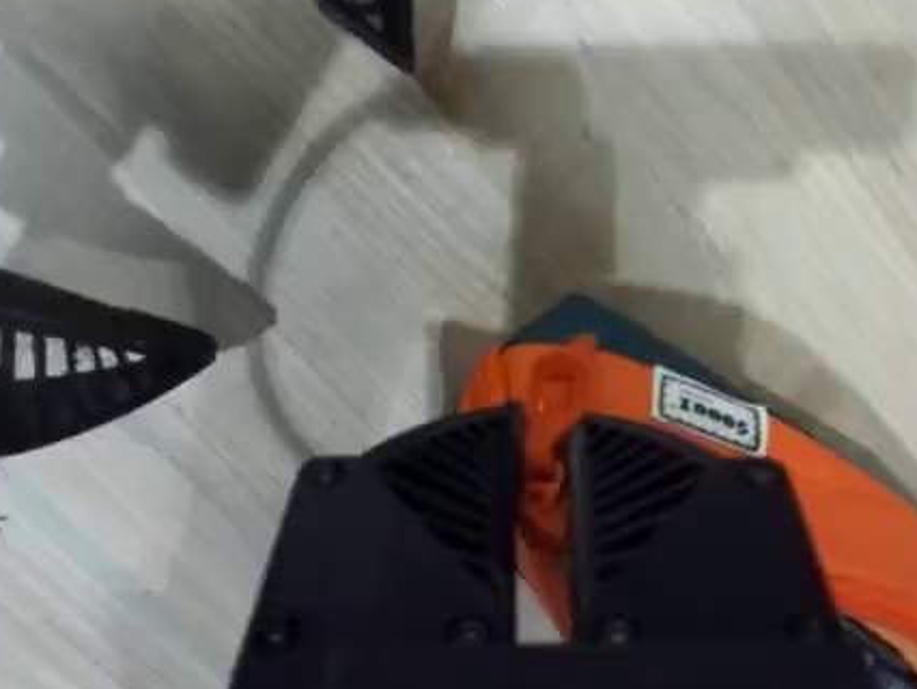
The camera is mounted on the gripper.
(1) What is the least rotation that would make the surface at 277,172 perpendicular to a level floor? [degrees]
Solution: about 90 degrees
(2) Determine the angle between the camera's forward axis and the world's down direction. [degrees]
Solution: about 17 degrees
